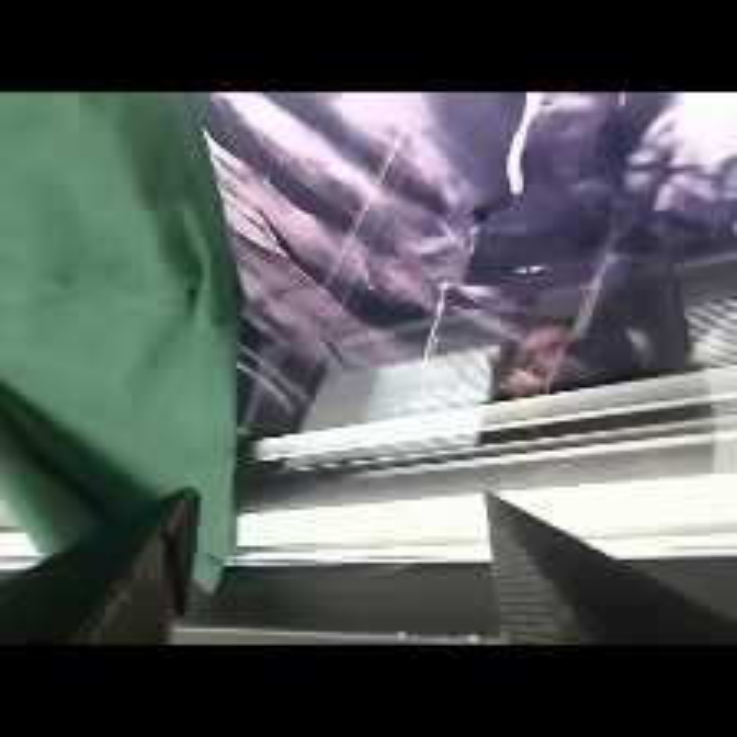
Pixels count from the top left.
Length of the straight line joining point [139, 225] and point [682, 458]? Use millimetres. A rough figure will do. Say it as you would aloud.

Two hundred four millimetres

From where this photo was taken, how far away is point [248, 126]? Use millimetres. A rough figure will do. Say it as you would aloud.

Two hundred twenty-two millimetres

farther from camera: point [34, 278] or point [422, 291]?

Point [34, 278]

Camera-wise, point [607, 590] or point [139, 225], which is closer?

Point [607, 590]

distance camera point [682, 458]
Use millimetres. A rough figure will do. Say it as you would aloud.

Two hundred sixty-one millimetres

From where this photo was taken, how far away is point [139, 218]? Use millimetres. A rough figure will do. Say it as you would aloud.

Two hundred fifty-eight millimetres

